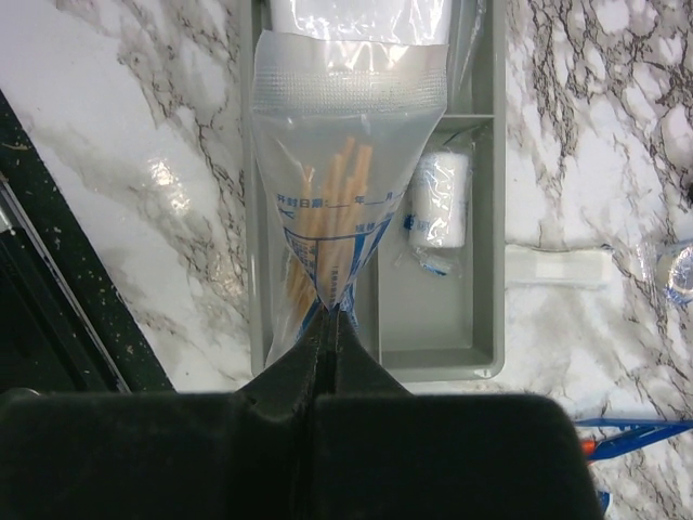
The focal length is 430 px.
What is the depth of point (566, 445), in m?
0.03
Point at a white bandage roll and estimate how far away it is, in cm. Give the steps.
Pixel: (441, 176)
Edges: (438, 247), (441, 152)
Size in pixels = √((441 − 438)² + (247 − 152)²) = 95 px
True size ≈ 5.3 cm
Depth = focal length × true size / size in pixels = 430 × 5.3 / 95 = 24.0 cm
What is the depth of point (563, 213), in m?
0.28
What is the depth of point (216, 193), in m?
0.26
